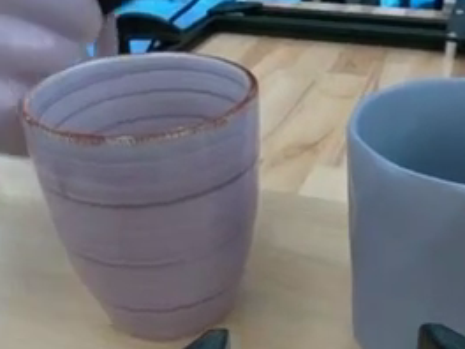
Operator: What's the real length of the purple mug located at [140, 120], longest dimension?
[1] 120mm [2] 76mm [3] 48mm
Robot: [1] 120mm
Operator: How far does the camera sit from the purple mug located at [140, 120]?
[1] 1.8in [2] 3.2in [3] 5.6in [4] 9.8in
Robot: [4] 9.8in
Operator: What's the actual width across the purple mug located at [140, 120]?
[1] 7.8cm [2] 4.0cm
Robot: [1] 7.8cm
